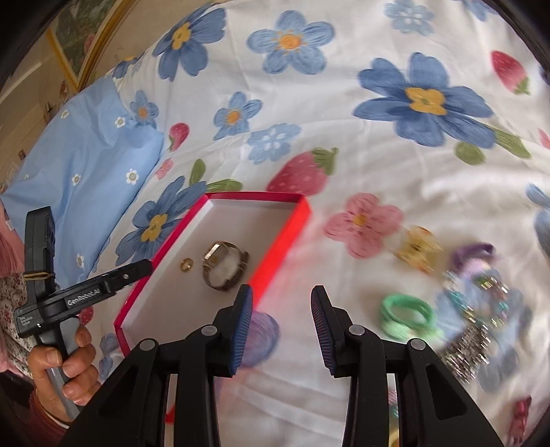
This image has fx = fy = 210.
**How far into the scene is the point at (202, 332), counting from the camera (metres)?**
That's 0.074 m.

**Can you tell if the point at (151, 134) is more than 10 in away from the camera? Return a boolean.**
True

